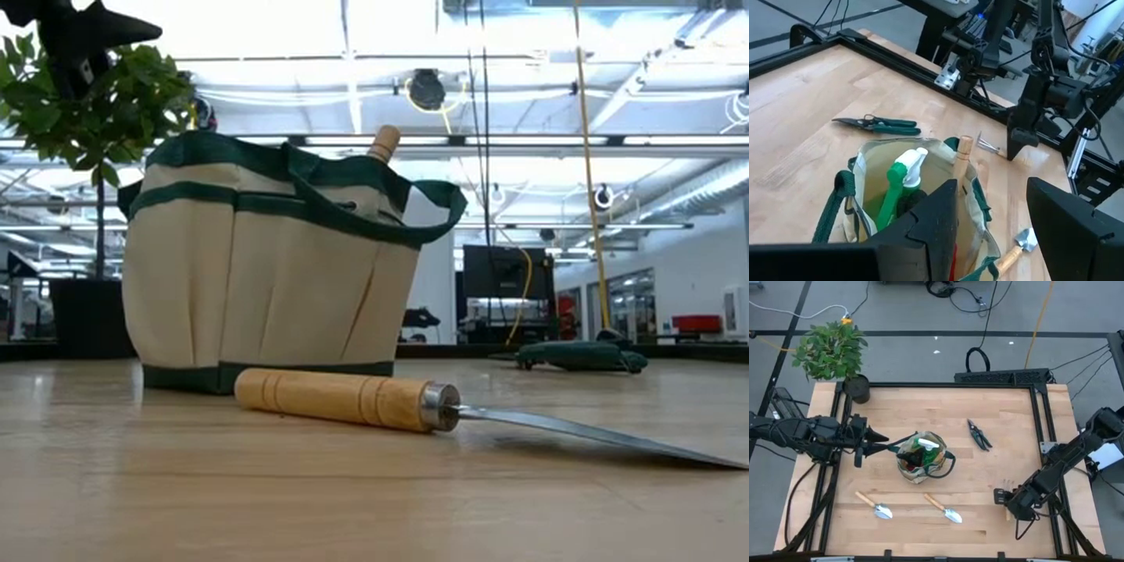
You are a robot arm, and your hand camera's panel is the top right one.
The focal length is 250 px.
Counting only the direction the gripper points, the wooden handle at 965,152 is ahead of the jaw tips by 184 mm.
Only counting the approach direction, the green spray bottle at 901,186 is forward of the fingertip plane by 111 mm.
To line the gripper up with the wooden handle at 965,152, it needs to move 14 mm to the left.
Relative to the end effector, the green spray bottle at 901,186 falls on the left.
